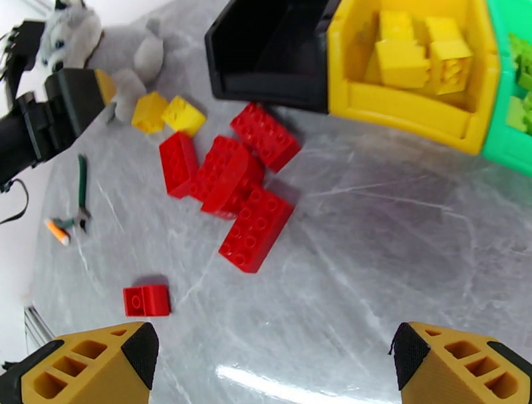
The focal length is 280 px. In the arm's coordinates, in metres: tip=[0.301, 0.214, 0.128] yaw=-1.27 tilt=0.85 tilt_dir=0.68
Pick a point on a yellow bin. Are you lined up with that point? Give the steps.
Yellow bin: pixel (413, 106)
Spot straight below the gripper: (337, 311)
Error right in the image: about 0.073 m
Error up in the image: about 0.132 m
Image right, in the arm's axes = (cos(yaw), sin(yaw)) = (cos(-1.27), sin(-1.27)) = (0.296, -0.955)
Image up, in the arm's axes = (-sin(yaw), cos(yaw)) = (0.955, 0.296)
Move = error right * image right + error up * image up = 0.073 * (0.296, -0.955) + 0.132 * (0.955, 0.296) = (0.148, -0.031) m
Goal = tip + move = (0.301, 0.214) + (0.148, -0.031) = (0.449, 0.183) m
Distance to move = sqrt(0.148^2 + (-0.031)^2) = 0.151 m
Lined up (within 0.02 m)? 0.151 >= 0.02, so no
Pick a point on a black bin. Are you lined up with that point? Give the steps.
Black bin: pixel (273, 46)
Spot straight below the gripper: (337, 311)
Error right in the image: about -0.045 m
Error up in the image: about 0.274 m
Image right, in the arm's axes = (cos(yaw), sin(yaw)) = (cos(-1.27), sin(-1.27)) = (0.296, -0.955)
Image up, in the arm's axes = (-sin(yaw), cos(yaw)) = (0.955, 0.296)
Move = error right * image right + error up * image up = -0.045 * (0.296, -0.955) + 0.274 * (0.955, 0.296) = (0.248, 0.124) m
Goal = tip + move = (0.301, 0.214) + (0.248, 0.124) = (0.549, 0.338) m
Distance to move = sqrt(0.248^2 + 0.124^2) = 0.277 m
Lined up (within 0.02 m)? 0.277 >= 0.02, so no
